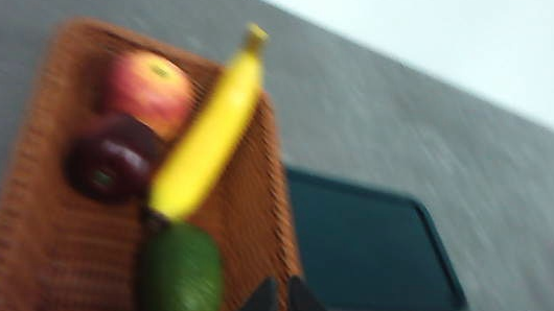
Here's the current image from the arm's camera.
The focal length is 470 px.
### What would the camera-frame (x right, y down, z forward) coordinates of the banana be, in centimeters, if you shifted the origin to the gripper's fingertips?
(-6.4, -6.9, 27.2)

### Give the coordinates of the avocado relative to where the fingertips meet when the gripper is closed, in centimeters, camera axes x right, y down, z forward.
(-6.5, 3.6, 17.6)

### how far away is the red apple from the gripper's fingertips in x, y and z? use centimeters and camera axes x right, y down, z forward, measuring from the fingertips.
(-10.5, -9.5, 24.1)

